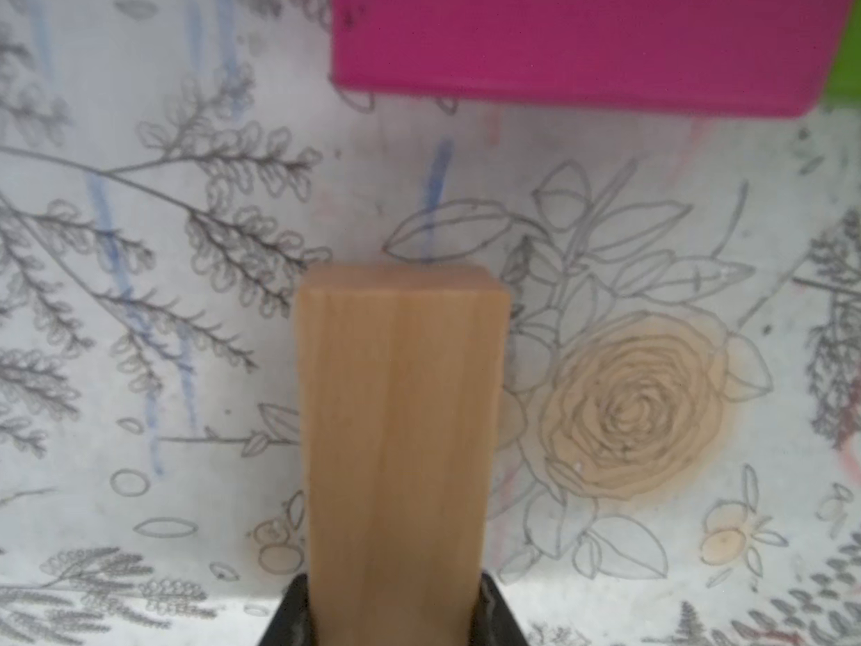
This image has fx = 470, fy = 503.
What is the lateral distance, with direction, from the gripper tips to the magenta block at (583, 10)?
Centering the tool tip on the magenta block at (583, 10) calls for a sideways translation of 0.021 meters to the right.
I'm the arm. In my wrist camera, how far is the magenta block at (583, 10) above or below where I'm pointing?
To bring the jaws onto the magenta block at (583, 10) vertically in the wrist view, the gripper should travel 0.095 meters up.
What is the depth value of the magenta block at (583, 10)?
The camera sees the magenta block at (583, 10) at a depth of 0.054 meters.
